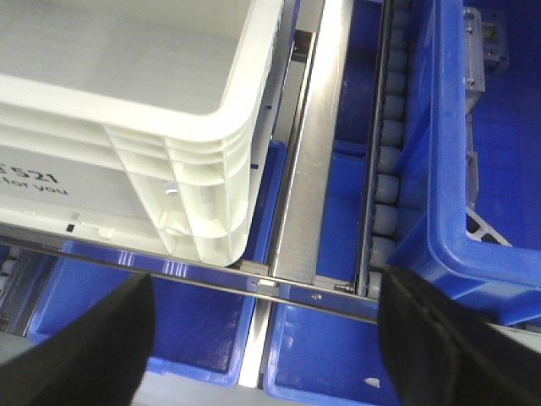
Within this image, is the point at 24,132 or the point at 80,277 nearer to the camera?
the point at 24,132

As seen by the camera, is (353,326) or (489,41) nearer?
(489,41)

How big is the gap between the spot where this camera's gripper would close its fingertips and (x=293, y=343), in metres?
0.752

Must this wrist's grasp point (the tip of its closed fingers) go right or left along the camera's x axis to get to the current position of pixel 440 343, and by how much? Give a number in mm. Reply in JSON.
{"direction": "right", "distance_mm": 33}

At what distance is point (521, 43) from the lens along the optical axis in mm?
546

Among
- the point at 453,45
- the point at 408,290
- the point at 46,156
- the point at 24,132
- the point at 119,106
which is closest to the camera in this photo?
the point at 408,290

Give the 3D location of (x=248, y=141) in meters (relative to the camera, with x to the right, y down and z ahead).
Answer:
(-0.012, -0.026, 0.233)

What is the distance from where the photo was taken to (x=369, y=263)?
1.334 ft

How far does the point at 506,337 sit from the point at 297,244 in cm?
29.4

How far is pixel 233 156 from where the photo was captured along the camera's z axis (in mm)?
220

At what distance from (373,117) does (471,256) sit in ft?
0.892

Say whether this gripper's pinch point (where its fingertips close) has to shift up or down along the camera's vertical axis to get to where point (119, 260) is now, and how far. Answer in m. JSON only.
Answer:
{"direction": "down", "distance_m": 0.035}

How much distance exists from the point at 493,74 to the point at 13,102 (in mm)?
518

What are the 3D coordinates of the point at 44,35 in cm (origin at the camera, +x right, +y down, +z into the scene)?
(-25.6, -17.3, 47.9)

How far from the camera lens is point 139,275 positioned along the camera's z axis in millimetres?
112

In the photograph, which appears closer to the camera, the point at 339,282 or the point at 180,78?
the point at 339,282

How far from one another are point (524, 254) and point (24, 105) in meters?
0.269

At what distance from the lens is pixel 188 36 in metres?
0.493

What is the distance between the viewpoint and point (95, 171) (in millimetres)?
270

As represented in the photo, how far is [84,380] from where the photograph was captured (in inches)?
2.76

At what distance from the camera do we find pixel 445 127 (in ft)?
0.923

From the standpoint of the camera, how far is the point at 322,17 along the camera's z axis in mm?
507

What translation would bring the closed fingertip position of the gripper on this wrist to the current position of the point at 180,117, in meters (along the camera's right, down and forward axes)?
(-0.040, -0.061, 0.067)

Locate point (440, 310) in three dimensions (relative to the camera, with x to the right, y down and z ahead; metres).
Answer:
(0.035, 0.025, 0.087)

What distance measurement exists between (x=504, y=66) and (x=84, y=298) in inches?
30.81

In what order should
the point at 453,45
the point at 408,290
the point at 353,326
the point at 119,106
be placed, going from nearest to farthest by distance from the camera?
the point at 408,290
the point at 119,106
the point at 453,45
the point at 353,326

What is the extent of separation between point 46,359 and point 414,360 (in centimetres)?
7.2
